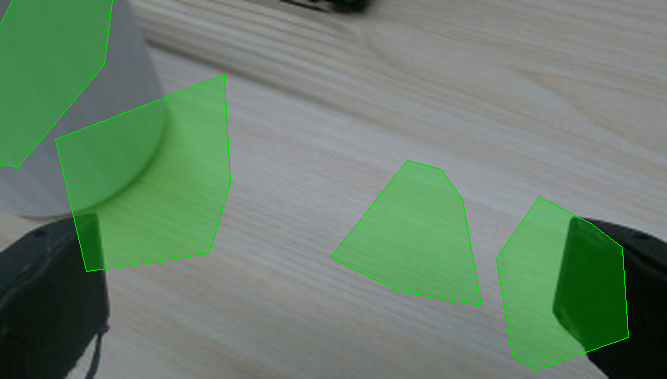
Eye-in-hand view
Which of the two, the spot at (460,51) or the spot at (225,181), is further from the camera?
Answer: spot at (460,51)
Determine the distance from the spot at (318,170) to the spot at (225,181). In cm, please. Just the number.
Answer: 3.6
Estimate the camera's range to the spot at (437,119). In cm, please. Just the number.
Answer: 19.0
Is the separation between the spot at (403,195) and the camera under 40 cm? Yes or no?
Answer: yes
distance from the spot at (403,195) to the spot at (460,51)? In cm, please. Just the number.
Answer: 7.9
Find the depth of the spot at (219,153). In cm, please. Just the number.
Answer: 17.8
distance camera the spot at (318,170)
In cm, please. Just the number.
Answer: 17.6
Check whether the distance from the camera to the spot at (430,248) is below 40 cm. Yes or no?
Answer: yes
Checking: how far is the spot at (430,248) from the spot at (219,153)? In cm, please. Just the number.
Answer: 8.7
